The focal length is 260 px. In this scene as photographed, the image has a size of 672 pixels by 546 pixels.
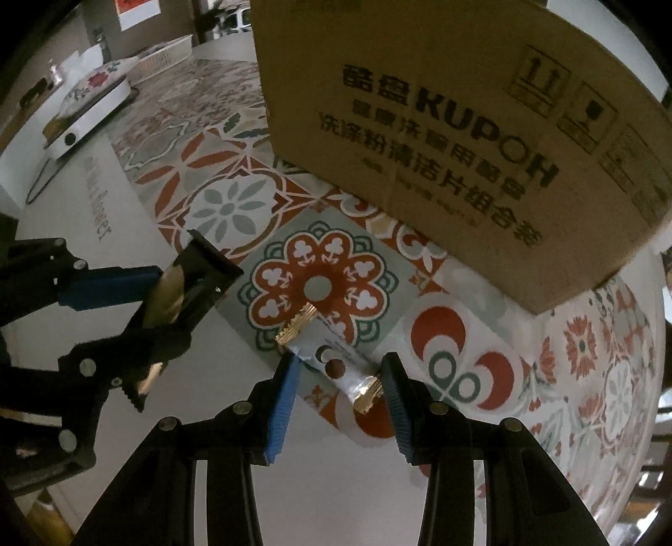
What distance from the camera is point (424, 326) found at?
13.8 centimetres

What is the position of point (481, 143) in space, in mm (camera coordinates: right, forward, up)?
(58, 82, 60)

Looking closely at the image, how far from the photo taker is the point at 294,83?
0.358ft

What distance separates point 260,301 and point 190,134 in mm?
226

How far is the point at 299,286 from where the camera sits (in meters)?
0.145

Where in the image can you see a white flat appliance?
(84, 109)

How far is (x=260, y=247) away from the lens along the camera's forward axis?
0.503ft

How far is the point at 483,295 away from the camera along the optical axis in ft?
0.478

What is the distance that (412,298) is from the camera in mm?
144

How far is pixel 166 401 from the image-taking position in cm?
11.3

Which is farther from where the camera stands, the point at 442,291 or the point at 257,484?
the point at 442,291

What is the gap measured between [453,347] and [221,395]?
0.129 m

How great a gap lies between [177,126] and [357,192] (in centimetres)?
25.8

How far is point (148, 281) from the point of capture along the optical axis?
0.100 metres

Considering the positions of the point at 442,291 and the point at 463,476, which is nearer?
the point at 463,476

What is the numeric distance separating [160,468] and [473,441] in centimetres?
8.9

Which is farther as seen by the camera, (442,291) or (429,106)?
(442,291)

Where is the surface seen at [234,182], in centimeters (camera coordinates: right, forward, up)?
(-8.2, 17.8, 8.3)
